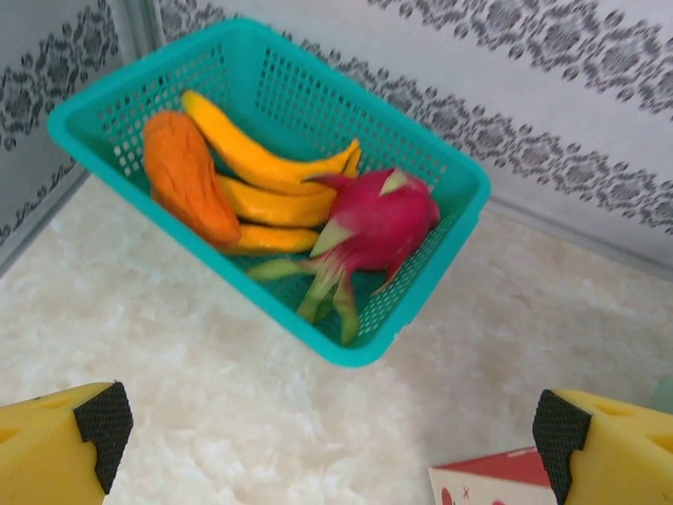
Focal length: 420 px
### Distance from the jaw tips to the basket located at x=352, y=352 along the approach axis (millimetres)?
170 mm

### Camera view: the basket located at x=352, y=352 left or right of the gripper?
right

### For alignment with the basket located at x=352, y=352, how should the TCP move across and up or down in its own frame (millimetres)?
right by 15 mm / down by 123 mm

